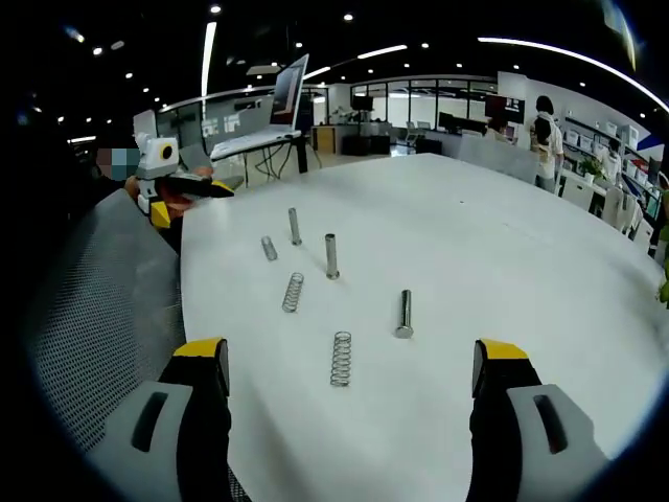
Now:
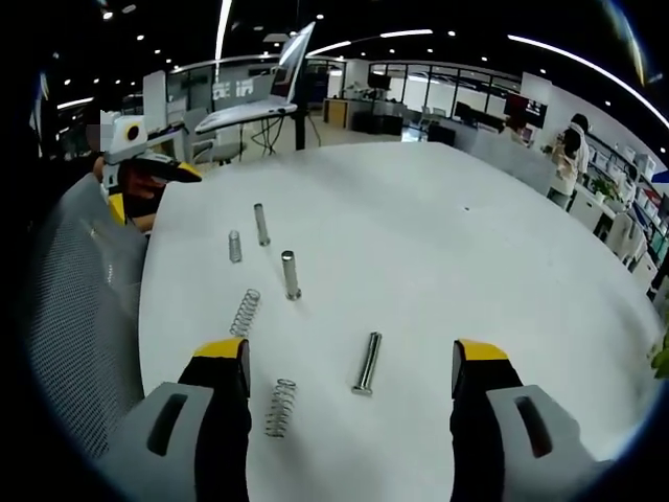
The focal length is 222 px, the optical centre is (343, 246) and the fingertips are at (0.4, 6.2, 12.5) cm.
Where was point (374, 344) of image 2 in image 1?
[406, 297]
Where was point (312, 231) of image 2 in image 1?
[338, 228]
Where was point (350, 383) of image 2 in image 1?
[394, 326]
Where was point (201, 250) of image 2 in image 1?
[237, 255]
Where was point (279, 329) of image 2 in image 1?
[326, 300]
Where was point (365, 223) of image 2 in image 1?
[379, 220]
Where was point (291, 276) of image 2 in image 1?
[332, 255]
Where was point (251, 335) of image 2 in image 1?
[300, 308]
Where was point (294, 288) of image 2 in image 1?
[333, 268]
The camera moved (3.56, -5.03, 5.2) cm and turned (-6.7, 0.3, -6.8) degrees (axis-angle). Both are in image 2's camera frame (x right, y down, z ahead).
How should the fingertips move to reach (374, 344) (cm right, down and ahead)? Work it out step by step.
Match in image 1: (406, 297)
Lens distortion: small
With the camera's turn undone = (406, 297) rotated by (6.7, -0.3, 6.8) degrees = (399, 277)
Shift in y = 277 − 344 = -67 px
Pixels from centre = 277 − 246 = 31 px
Depth = (focal length × move down − pixels from centre × move ahead) / shift = (222 × (-5.03) − 31 × 5.2) / (-67) = (-1116.66 − 161.2) / (-67) = -1277.86 / (-67) = 19.1 cm
Right of the camera ≈ 2.8 cm
Down from the camera ≈ 9.1 cm
Offset = (right, down, depth) − fingertips = (2.8, 9.1, 19.1) − (0.4, 6.2, 12.5) = (2.4, 2.9, 6.6) cm
Is that point where the fingertips would close? no
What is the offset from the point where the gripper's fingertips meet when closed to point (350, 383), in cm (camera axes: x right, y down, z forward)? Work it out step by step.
Match in image 1: (394, 326)
Lens distortion: too large to triangulate
Estimated depth ≈ 16.0 cm
Right of the camera ≈ 0.6 cm
Down from the camera ≈ 11.4 cm
Offset = (right, down, depth) − fingertips = (0.6, 11.4, 16.0) − (0.4, 6.2, 12.5) = (0.2, 5.2, 3.5) cm
Is that point where the fingertips would close? no
